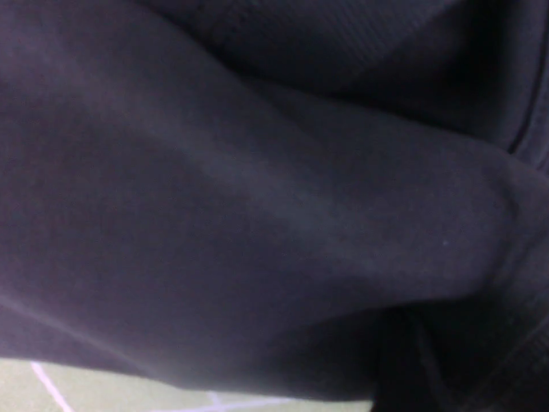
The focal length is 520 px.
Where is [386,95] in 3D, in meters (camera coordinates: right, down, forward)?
(0.022, -0.022, 0.102)

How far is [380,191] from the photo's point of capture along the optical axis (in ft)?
0.31

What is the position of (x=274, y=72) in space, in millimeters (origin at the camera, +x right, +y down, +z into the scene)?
(0, -26, 101)

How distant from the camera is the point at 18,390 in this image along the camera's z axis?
170 mm

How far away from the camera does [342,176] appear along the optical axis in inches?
3.72

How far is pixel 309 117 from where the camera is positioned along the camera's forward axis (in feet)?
0.33

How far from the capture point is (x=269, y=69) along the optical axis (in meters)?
0.10

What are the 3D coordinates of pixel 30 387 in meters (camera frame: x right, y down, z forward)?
(-0.076, 0.057, 0.169)

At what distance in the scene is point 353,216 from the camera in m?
0.09

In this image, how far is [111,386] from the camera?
0.17 meters

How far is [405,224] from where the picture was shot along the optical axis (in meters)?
0.09

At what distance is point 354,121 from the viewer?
100mm
